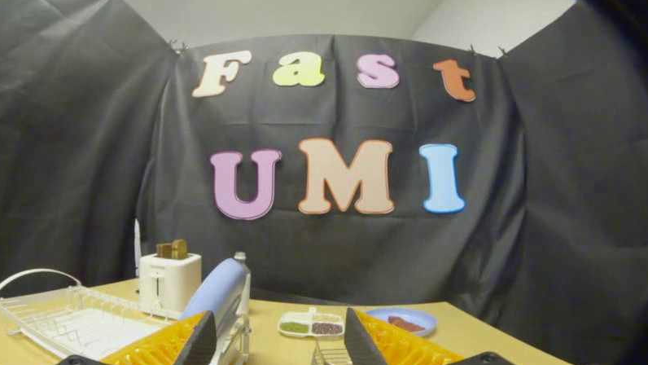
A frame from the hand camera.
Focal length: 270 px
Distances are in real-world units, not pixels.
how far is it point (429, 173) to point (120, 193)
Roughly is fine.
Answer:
approx. 1296mm
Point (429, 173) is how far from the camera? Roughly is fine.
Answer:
approx. 1059mm
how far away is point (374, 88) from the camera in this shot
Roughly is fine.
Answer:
approx. 1156mm
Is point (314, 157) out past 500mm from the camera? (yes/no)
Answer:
yes
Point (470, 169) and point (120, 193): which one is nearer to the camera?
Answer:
point (120, 193)
